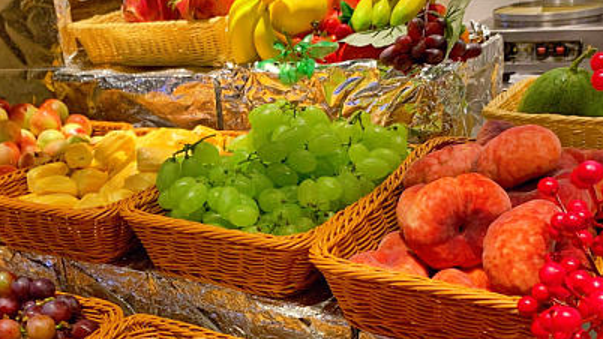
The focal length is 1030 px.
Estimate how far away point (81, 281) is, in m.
1.019
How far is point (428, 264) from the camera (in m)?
0.776
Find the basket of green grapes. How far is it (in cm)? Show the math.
Position in the image: (264, 195)
Opposite edges: (147, 252), (405, 129)
Apparent size = √((405 − 147)² + (252 − 129)²) = 286 px
Actual size ≈ 24.6 cm
Depth = focal length × actual size / apparent size = 1030 × 24.6 / 286 = 88.6 cm
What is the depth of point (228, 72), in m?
1.149
